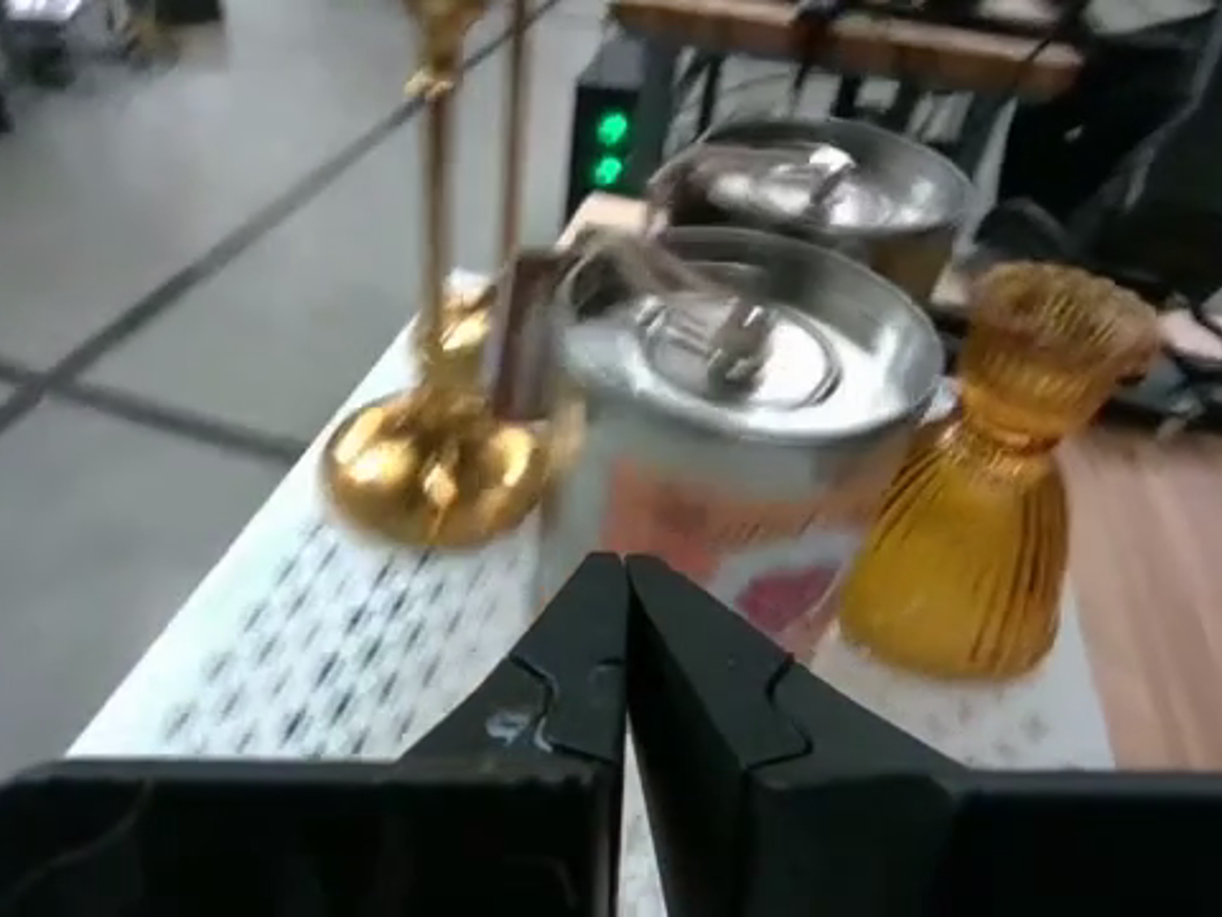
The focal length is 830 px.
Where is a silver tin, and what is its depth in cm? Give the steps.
Location: (729, 472)
Edges: (570, 397), (895, 468)
Apparent span = √((895 - 570)² + (468 - 397)²) = 333 px
True span ≈ 6.3 cm
Depth = focal length · true span / apparent span = 830 · 6.3 / 333 = 15.7 cm
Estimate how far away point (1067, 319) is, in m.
0.17
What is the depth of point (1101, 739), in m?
0.20
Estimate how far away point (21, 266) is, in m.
2.15
